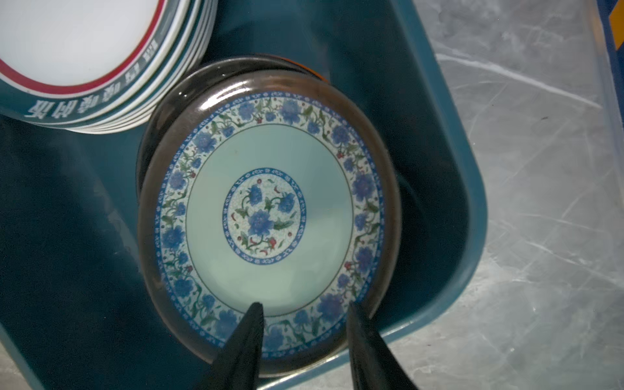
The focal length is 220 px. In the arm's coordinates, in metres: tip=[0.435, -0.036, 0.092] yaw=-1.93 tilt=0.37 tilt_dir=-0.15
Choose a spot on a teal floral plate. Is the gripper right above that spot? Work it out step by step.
Teal floral plate: pixel (269, 213)
Spot straight below the gripper: (309, 289)
Error right in the picture ~ -0.024 m
Error up in the picture ~ 0.035 m
Picture right, in the arm's axes = (cos(yaw), sin(yaw)) = (cos(-1.93), sin(-1.93)) = (-0.352, -0.936)
Picture up, in the arm's axes = (-sin(yaw), cos(yaw)) = (0.936, -0.352)
Move = error right * picture right + error up * picture up = -0.024 * (-0.352, -0.936) + 0.035 * (0.936, -0.352) = (0.041, 0.010) m
New position = tip + move = (0.435, -0.036) + (0.041, 0.010) = (0.476, -0.026) m
Distance to move = sqrt(0.041**2 + 0.010**2) = 0.042 m
Lined up (within 0.02 m)? 0.042 >= 0.02, so no
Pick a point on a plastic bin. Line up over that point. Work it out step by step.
Plastic bin: pixel (85, 335)
Spot straight below the gripper: (309, 289)
Error right in the picture ~ -0.145 m
Error up in the picture ~ -0.043 m
Picture right, in the arm's axes = (cos(yaw), sin(yaw)) = (cos(-1.93), sin(-1.93)) = (-0.352, -0.936)
Picture up, in the arm's axes = (-sin(yaw), cos(yaw)) = (0.936, -0.352)
Move = error right * picture right + error up * picture up = -0.145 * (-0.352, -0.936) + (-0.043) * (0.936, -0.352) = (0.011, 0.151) m
New position = tip + move = (0.435, -0.036) + (0.011, 0.151) = (0.446, 0.115) m
Distance to move = sqrt(0.011**2 + 0.151**2) = 0.151 m
Lined up before moving (within 0.02 m)? 0.151 >= 0.02, so no
